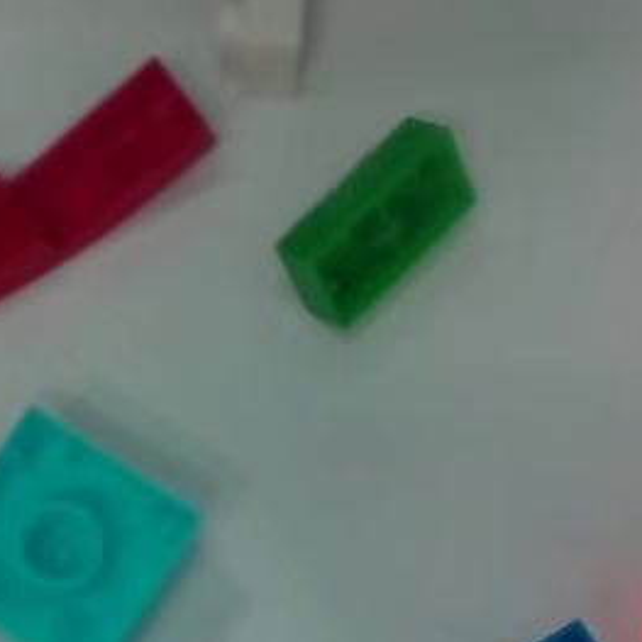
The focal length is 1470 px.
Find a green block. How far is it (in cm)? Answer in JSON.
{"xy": [399, 203], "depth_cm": 23.5}
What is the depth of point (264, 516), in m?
0.231
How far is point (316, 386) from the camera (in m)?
0.237
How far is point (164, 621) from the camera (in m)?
0.227
